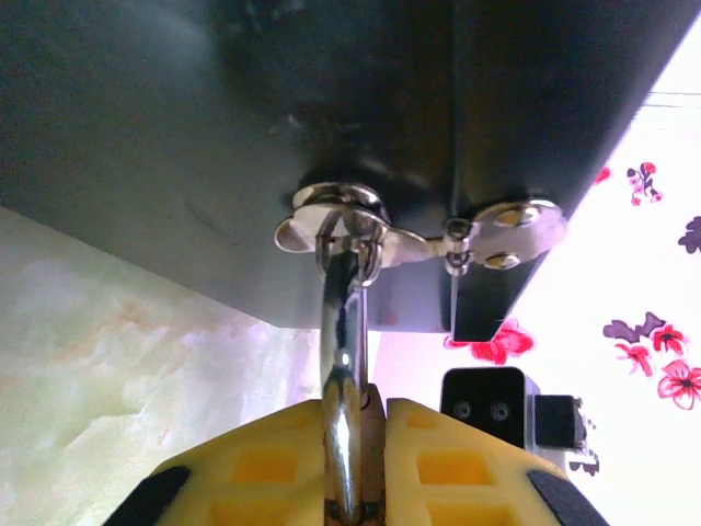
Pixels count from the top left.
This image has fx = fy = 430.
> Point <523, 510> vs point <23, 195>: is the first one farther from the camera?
nope
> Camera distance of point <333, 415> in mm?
64 mm
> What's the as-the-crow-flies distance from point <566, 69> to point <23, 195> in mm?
97 mm
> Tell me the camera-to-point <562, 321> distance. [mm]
574 mm
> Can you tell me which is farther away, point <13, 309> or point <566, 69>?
point <13, 309>
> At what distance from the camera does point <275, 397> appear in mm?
248 mm
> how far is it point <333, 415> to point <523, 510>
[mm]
28 mm
